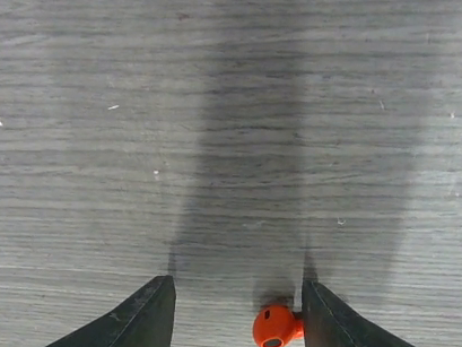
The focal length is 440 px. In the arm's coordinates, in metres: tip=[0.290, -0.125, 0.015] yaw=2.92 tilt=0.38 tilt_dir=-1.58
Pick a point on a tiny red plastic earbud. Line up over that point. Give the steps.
Tiny red plastic earbud: pixel (277, 326)
Where the gripper would land: (237, 282)
Gap right in the picture ≈ 0.015 m
Gap up in the picture ≈ -0.011 m
Picture right, in the arm's axes = (cos(yaw), sin(yaw)) = (cos(2.92), sin(2.92)) = (-0.976, 0.220)
Picture up, in the arm's axes = (-sin(yaw), cos(yaw)) = (-0.220, -0.976)
Move = gap right * picture right + gap up * picture up = 0.015 * (-0.976, 0.220) + (-0.011) * (-0.220, -0.976) = (-0.012, 0.014) m
New position = tip + move = (0.290, -0.125) + (-0.012, 0.014) = (0.278, -0.111) m
Length of the move = sqrt((-0.012)^2 + 0.014^2) = 0.018 m
Lined up to begin with (within 0.02 m)? 0.018 < 0.02, so yes
